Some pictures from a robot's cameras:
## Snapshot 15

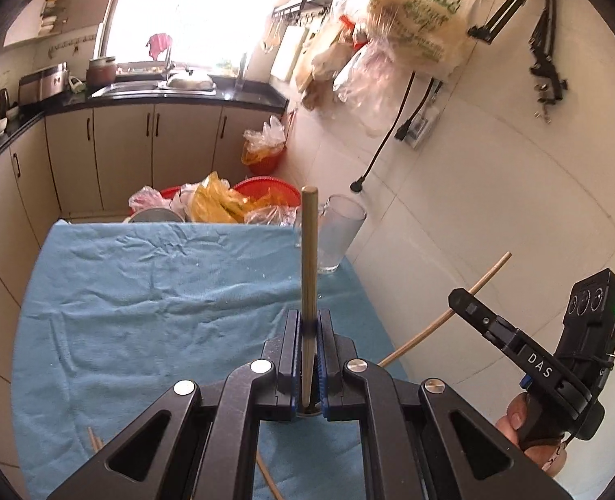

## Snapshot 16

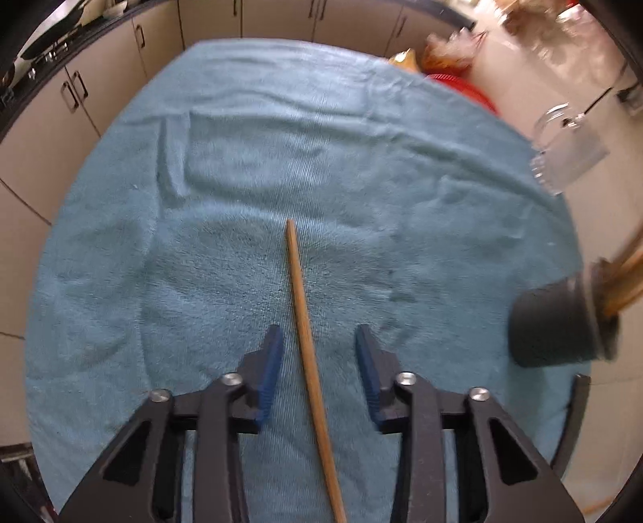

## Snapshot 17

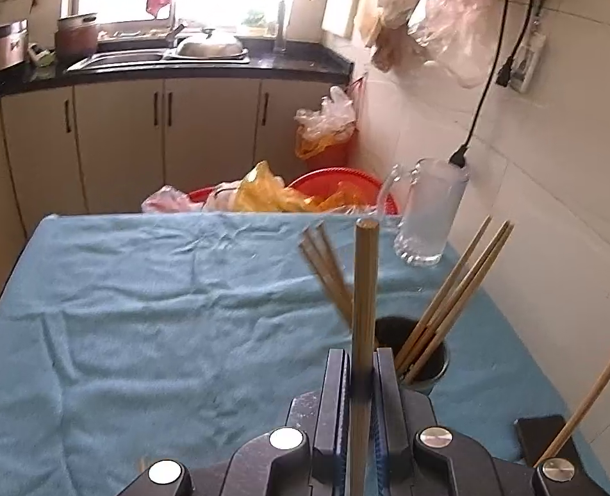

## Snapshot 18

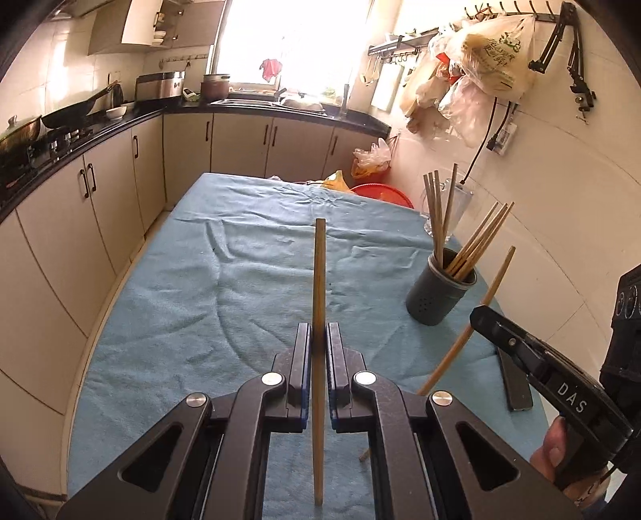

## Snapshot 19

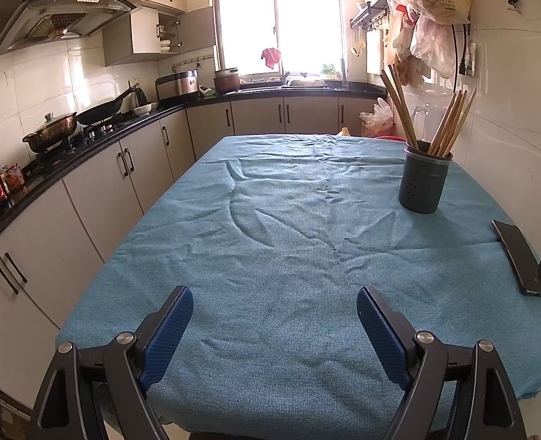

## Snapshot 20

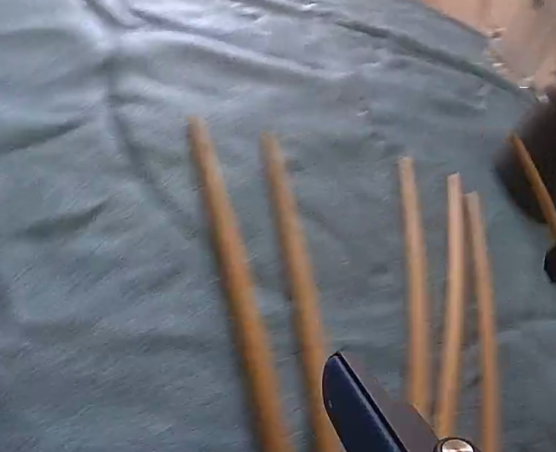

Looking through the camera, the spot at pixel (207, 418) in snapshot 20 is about 0.135 m away.
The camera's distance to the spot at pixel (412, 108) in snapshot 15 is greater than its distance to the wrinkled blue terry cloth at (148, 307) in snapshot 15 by 0.162 m.
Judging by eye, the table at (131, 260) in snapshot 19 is 0.274 m from the camera.
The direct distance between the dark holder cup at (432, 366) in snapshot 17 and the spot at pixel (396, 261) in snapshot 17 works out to 0.283 m.
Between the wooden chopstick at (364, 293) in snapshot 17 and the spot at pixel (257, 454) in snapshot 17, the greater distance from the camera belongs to the wooden chopstick at (364, 293) in snapshot 17.
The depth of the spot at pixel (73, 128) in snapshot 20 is 0.188 m.
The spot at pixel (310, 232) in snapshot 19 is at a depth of 0.308 m.
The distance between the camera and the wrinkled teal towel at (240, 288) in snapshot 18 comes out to 0.327 m.
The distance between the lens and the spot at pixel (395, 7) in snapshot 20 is 0.511 m.
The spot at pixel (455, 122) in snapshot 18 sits 0.610 m from the camera.
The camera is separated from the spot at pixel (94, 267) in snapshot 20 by 0.152 m.
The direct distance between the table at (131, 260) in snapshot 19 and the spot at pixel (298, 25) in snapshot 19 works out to 2.221 m.
